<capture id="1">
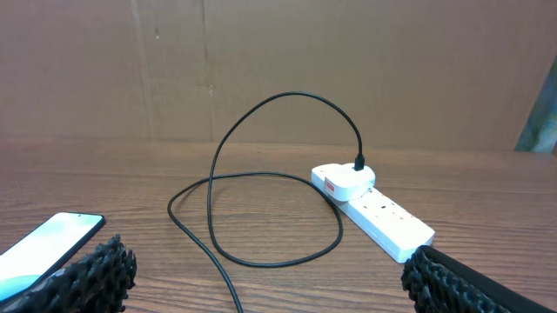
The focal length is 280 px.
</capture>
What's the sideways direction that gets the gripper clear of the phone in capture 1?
right
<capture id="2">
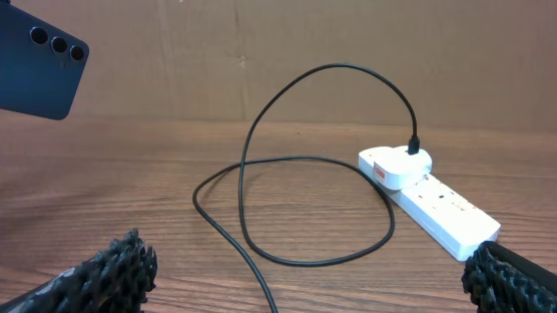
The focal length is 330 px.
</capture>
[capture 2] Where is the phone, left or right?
left
